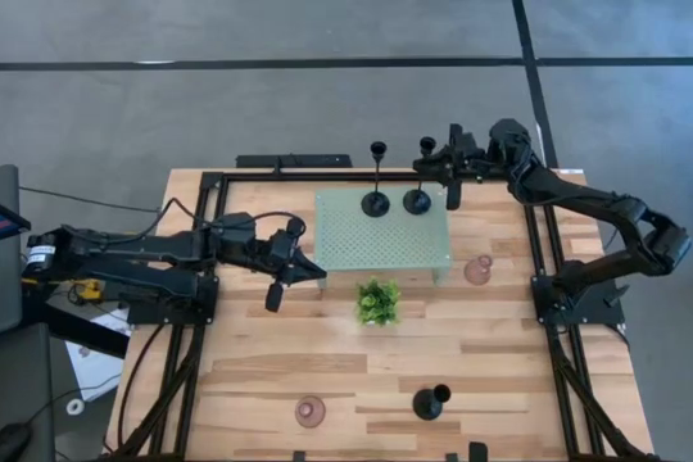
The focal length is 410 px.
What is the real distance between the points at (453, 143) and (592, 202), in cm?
30.7
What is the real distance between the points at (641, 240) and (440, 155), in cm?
39.4
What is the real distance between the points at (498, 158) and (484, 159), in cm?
3.9
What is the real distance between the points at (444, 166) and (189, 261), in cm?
53.0
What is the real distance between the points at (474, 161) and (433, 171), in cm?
10.6
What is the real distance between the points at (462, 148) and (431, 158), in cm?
9.4
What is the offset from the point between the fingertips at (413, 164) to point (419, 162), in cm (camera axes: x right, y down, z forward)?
1.0, -0.5, -0.5
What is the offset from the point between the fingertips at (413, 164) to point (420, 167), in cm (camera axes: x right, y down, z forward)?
1.2, 0.8, -1.4
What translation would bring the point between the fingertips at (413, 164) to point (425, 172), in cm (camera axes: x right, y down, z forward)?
2.4, 1.8, -0.7
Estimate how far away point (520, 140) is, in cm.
75.9
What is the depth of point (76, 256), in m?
0.715
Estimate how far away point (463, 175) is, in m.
0.849
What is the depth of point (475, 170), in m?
0.838
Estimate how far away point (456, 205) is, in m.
0.835
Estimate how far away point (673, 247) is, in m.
0.663
